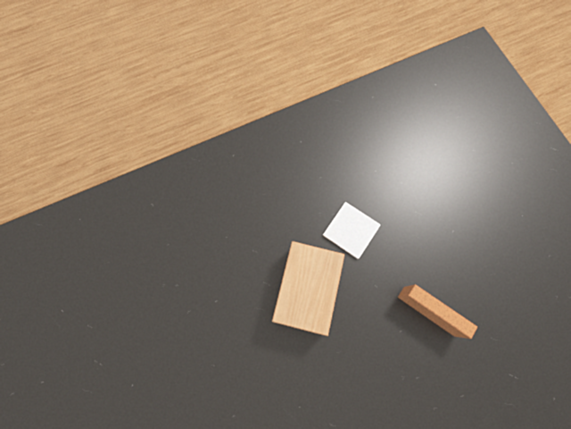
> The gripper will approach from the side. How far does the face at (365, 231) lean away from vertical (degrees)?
90
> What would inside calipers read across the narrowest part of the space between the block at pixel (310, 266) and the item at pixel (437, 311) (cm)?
7
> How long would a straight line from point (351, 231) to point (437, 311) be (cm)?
12
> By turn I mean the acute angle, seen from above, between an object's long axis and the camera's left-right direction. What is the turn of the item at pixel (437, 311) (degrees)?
36
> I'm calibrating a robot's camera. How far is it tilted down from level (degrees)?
75
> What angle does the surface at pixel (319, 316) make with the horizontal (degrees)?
0
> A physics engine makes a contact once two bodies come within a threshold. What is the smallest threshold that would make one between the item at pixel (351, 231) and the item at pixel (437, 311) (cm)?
6
